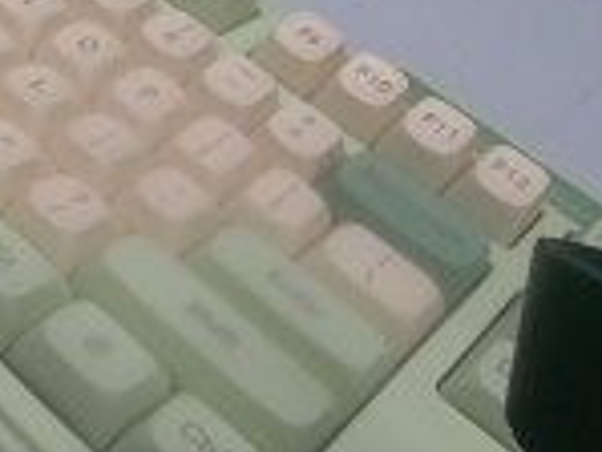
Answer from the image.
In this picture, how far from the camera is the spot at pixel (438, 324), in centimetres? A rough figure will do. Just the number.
18

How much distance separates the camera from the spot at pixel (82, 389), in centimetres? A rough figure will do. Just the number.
13

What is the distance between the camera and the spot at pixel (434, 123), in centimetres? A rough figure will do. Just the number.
21

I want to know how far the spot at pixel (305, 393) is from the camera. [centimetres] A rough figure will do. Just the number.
15

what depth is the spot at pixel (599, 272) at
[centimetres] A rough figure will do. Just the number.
9

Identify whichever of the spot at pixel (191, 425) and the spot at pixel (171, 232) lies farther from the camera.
spot at pixel (171, 232)

